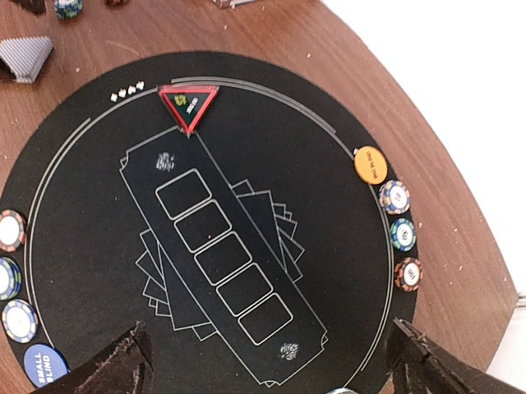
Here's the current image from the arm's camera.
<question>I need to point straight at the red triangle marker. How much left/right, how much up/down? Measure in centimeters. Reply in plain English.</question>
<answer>The alignment correction needed for the red triangle marker in the tool frame is 8.5 centimeters left and 6.3 centimeters up.</answer>
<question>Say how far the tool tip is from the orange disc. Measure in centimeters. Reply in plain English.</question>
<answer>Distance from the fingertips to the orange disc: 28.3 centimeters.</answer>
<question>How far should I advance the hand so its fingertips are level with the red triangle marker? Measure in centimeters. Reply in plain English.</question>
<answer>Ignoring sideways offset, the red triangle marker is ahead of the fingertips along the gripper's axis by 22.8 centimeters.</answer>
